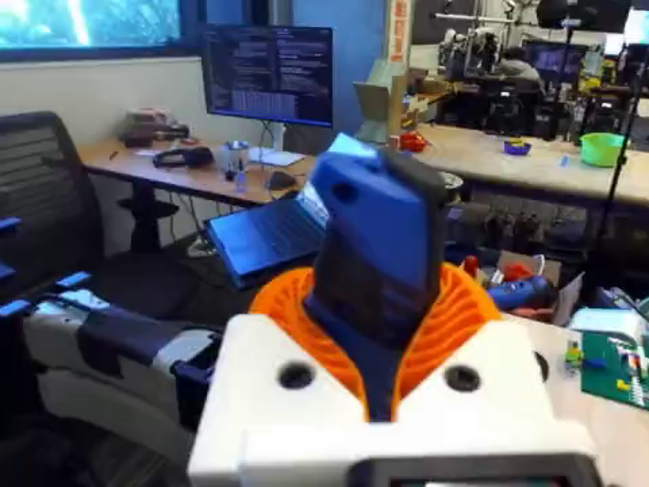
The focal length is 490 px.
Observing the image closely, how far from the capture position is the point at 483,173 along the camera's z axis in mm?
2035

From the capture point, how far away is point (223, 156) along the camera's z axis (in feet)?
6.166

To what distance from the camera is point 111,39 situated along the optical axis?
2.546 m

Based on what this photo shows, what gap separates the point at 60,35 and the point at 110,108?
36.3 cm

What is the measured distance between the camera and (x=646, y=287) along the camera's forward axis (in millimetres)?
1883

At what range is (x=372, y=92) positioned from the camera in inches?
91.42

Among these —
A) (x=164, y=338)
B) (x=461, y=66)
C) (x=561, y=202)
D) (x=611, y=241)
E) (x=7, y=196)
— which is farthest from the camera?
(x=461, y=66)

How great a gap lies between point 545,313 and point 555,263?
25.5 cm

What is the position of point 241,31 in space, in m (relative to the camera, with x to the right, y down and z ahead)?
(-0.323, -0.830, 1.956)

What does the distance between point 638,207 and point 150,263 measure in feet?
6.165

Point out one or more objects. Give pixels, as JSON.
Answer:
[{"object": "handle", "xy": [379, 244]}]

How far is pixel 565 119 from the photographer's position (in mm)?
4796

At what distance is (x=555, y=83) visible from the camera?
181.56 inches

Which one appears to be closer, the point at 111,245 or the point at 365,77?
the point at 111,245

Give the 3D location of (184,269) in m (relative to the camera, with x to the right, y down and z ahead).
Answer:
(-0.514, 0.097, 1.882)

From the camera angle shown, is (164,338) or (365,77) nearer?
(164,338)

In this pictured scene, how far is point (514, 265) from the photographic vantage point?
1140 mm

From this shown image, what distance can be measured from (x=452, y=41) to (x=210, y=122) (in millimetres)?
3039
